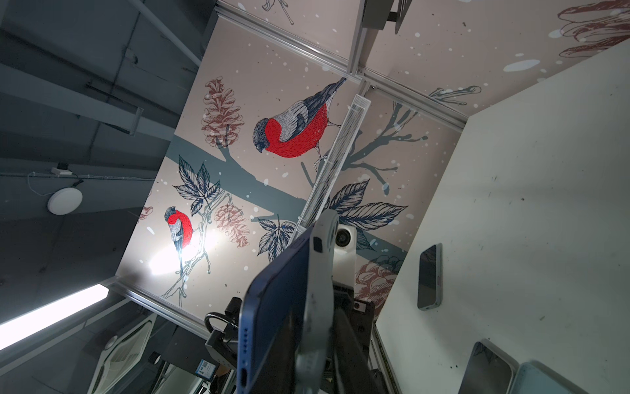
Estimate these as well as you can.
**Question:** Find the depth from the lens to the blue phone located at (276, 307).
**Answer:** 10.1 centimeters

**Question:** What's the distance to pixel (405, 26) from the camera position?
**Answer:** 54.2 centimeters

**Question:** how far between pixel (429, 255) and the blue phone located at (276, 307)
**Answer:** 58.5 centimeters

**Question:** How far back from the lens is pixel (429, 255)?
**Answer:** 58.1 centimeters

